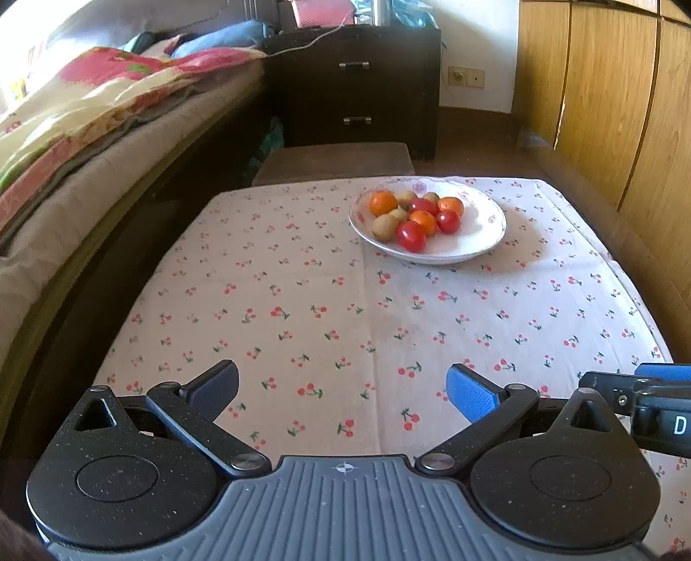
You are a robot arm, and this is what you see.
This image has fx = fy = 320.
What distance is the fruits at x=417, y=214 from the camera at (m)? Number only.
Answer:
0.354
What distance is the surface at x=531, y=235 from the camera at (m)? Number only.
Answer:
0.362
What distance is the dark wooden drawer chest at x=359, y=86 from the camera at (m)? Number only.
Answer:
0.888
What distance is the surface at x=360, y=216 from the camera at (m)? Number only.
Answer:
0.373
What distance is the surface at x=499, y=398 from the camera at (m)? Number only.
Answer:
0.090
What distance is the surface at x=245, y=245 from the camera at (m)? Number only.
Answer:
0.384
